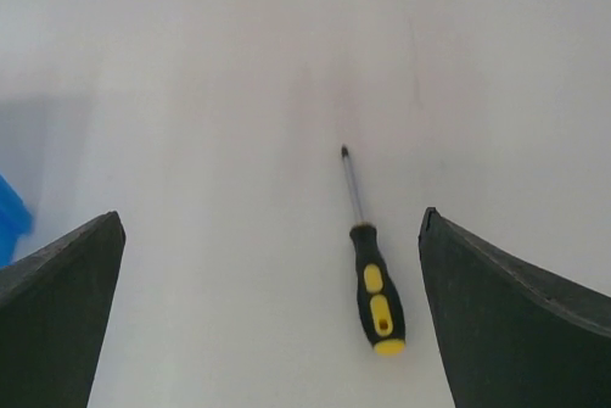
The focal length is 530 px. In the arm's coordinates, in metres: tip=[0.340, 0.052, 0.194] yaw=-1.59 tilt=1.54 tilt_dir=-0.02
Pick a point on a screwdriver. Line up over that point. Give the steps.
Screwdriver: pixel (382, 320)
Going straight down, the gripper lands at: (309, 394)
Error right in the image: about 0.043 m
Error up in the image: about 0.031 m
Image right, in the arm's axes = (cos(yaw), sin(yaw)) = (cos(-1.59), sin(-1.59)) = (-0.019, -1.000)
Image up, in the arm's axes = (-sin(yaw), cos(yaw)) = (1.000, -0.019)
Move = error right * image right + error up * image up = 0.043 * (-0.019, -1.000) + 0.031 * (1.000, -0.019) = (0.030, -0.044) m
Target = tip + move = (0.340, 0.052) + (0.030, -0.044) = (0.370, 0.008) m
Distance to move = sqrt(0.030^2 + (-0.044)^2) = 0.053 m
Already lined up (within 0.02 m)? 0.053 >= 0.02, so no
